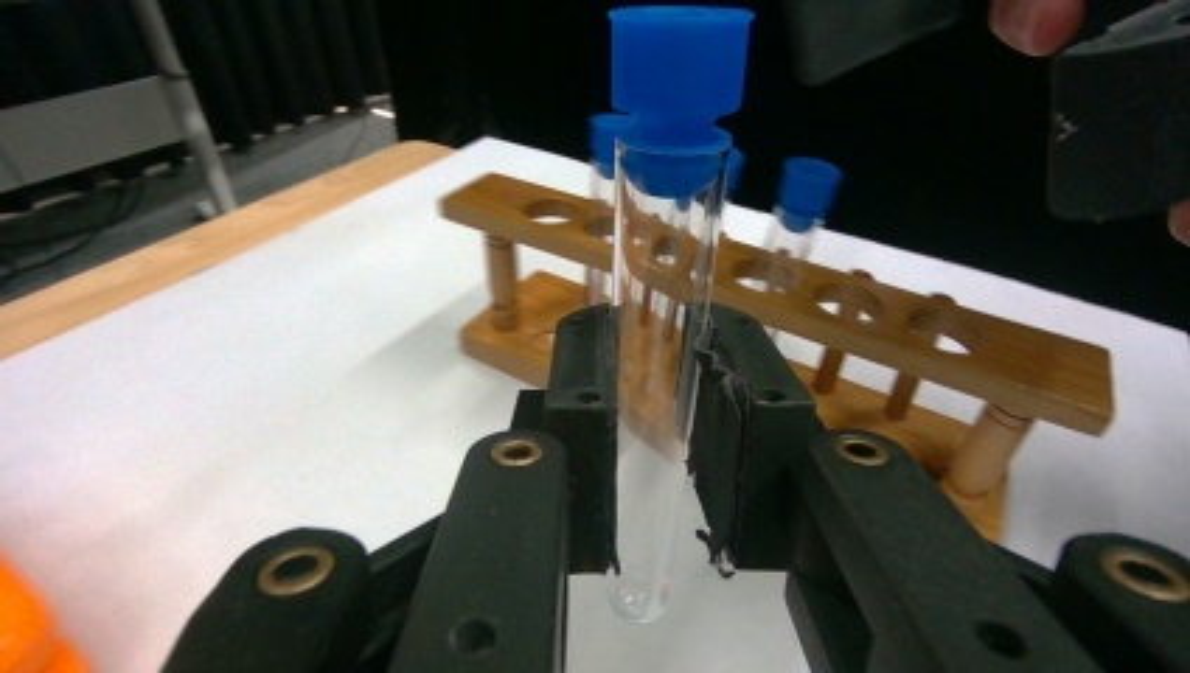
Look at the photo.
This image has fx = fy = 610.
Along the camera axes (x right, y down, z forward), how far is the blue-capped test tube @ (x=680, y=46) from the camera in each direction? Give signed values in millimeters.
(8, -27, 56)

